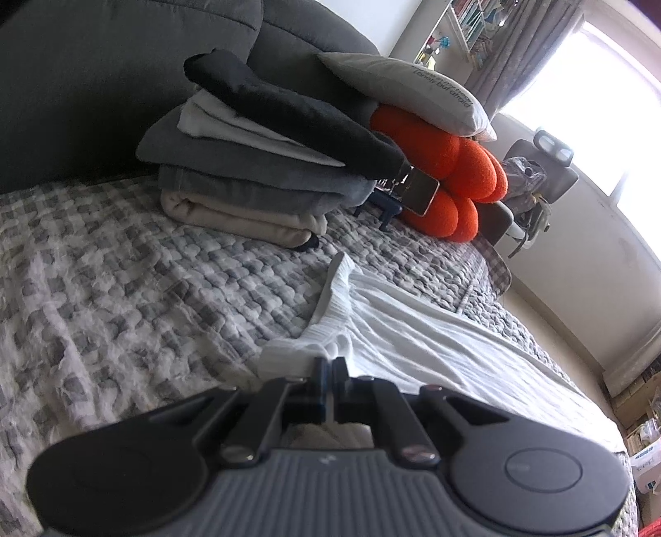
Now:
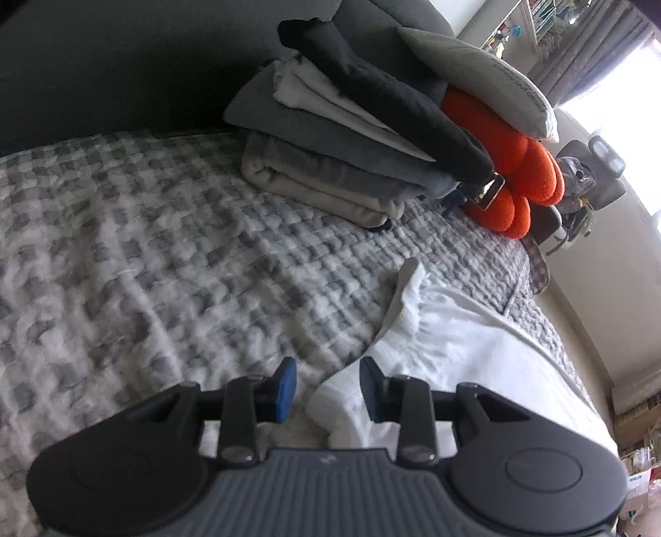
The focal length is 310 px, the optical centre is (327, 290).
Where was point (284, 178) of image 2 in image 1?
[202, 208]
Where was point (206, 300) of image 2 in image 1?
[120, 326]
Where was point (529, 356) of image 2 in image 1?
[491, 349]
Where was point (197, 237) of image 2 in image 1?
[116, 271]
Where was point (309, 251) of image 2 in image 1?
[227, 274]
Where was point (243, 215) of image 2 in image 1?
[160, 247]
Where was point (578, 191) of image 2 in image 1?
[529, 188]
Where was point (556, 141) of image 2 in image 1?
[493, 138]
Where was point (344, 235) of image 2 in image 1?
[267, 256]
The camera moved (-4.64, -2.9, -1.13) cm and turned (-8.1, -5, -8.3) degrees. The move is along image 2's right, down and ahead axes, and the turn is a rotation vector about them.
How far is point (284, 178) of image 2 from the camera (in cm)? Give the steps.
Match in image 1: (202, 208)
Lens distortion: too large to triangulate
Depth ~ 31.6 cm
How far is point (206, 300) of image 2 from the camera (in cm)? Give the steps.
Match in image 1: (120, 326)
Lens distortion: too large to triangulate
Depth ~ 21.2 cm
